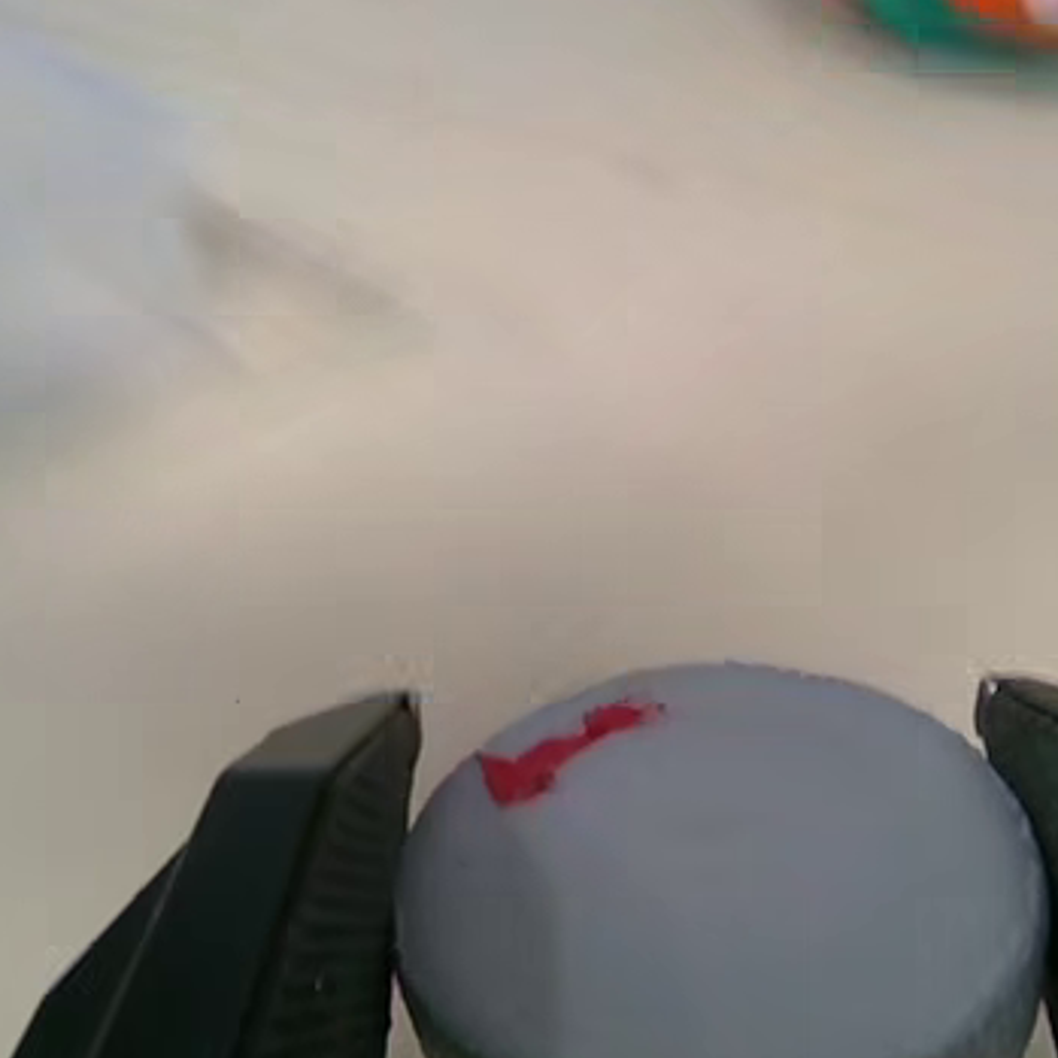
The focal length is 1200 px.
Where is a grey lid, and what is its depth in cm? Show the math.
Pixel: (716, 932)
Edges: (398, 936), (1047, 936)
Size in the image = 1047 - 398 = 649 px
True size ≈ 4.3 cm
Distance from the camera = focal length · true size / size in the image = 1200 · 4.3 / 649 = 8.0 cm
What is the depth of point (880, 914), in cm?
7.7
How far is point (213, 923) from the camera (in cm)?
6.4
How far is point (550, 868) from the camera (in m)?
0.083
